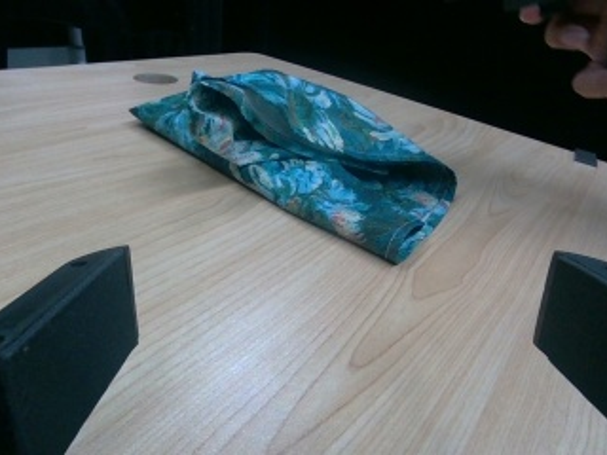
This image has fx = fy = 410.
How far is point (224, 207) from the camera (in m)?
0.254
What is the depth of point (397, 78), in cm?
61.5
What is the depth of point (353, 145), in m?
0.289
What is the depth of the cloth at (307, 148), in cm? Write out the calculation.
Physical size ≈ 18.2 cm
Edges: (192, 80), (437, 224)
Apparent size = √((437 − 192)² + (224 − 80)²) = 284 px
Distance = focal length × physical size ÷ apparent size = 410 × 18.2 ÷ 284 = 26.3 cm
